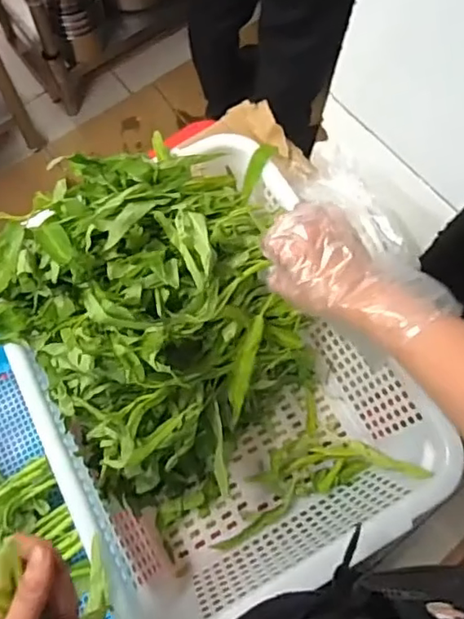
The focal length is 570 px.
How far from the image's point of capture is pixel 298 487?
645 millimetres

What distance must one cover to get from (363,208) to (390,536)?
335 mm

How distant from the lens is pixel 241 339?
591 mm

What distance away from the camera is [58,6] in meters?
1.315

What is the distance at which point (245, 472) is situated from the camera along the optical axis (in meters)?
0.652

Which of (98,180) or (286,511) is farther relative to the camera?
(286,511)

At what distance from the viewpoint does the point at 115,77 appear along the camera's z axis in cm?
157.8

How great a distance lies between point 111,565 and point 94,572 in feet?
0.054

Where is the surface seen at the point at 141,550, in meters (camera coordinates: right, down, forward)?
(-0.092, 0.233, 0.588)

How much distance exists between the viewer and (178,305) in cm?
55.7

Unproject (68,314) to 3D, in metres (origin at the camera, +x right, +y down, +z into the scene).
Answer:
(-0.159, 0.003, 0.546)

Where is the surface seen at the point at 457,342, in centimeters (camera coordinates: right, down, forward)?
(15.4, 2.0, 41.6)

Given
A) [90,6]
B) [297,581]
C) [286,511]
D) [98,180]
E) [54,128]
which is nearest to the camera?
[297,581]

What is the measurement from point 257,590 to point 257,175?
40.5 centimetres

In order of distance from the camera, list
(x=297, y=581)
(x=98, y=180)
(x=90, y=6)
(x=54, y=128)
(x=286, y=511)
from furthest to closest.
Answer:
(x=54, y=128) → (x=90, y=6) → (x=286, y=511) → (x=98, y=180) → (x=297, y=581)

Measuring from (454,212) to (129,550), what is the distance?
0.457 meters

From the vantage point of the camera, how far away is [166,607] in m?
0.543

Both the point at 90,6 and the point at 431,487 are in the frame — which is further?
the point at 90,6

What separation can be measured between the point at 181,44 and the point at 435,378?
4.820ft

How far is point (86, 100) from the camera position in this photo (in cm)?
157.4

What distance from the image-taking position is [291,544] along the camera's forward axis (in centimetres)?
58.2

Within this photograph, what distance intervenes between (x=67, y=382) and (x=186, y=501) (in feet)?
0.620

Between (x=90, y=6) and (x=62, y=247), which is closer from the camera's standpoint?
(x=62, y=247)
